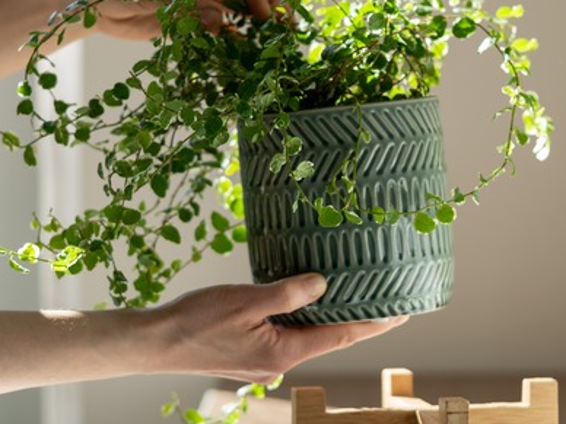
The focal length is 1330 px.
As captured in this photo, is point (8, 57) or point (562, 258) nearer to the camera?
point (8, 57)

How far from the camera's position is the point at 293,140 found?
0.94 meters

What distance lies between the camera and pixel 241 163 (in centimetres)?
108

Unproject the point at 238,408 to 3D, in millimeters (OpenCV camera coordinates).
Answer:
(-42, 188, 1275)

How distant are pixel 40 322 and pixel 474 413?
0.38m

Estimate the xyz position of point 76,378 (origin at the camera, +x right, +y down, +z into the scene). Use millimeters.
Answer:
(-158, 128, 1036)

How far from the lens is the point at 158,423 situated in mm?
1919

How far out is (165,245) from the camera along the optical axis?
1.88 meters

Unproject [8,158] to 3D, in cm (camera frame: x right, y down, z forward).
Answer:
(-40, -8, 195)

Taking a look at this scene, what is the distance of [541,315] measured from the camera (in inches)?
72.5

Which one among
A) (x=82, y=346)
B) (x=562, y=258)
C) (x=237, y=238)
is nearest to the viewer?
(x=82, y=346)

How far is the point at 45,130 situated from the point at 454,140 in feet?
2.78

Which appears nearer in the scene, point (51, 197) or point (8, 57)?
point (8, 57)

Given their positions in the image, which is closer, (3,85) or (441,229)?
(441,229)

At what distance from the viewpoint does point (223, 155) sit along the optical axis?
3.92ft

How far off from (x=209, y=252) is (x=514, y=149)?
450 millimetres

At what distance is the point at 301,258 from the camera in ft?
3.37

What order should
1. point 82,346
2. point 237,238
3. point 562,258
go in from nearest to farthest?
point 82,346
point 237,238
point 562,258

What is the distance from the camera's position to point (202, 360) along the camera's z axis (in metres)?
1.05

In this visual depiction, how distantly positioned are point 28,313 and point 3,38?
402 millimetres

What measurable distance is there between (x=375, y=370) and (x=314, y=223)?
2.90 feet

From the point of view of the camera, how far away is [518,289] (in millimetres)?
1842

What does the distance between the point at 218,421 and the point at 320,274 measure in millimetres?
359
